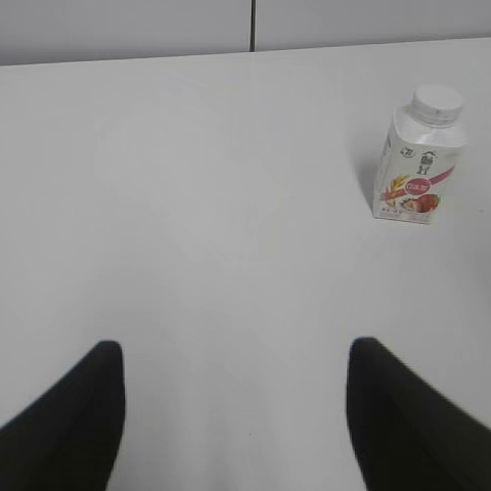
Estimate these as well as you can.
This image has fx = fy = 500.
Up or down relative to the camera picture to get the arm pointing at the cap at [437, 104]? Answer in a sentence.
To point straight at the cap at [437, 104], the robot's hand shifts in its camera picture up.

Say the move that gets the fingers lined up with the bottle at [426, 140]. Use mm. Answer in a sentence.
Aligning the claw with the bottle at [426, 140] in the end effector's frame takes 144 millimetres right and 3 millimetres up.

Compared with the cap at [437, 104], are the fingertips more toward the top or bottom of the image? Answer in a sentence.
The fingertips are closer to the bottom edge than the cap at [437, 104].

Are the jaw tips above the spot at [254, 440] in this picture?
Yes.

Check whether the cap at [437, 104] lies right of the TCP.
Yes

